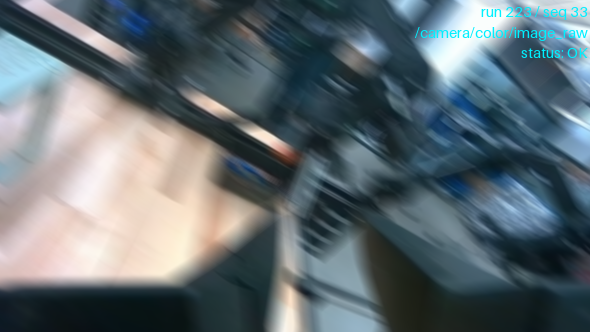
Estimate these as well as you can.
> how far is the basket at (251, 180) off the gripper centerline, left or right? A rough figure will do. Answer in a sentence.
It comes to 0.10 metres to the left.
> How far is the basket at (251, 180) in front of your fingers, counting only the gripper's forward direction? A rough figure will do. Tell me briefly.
0.41 metres from the fingertips.
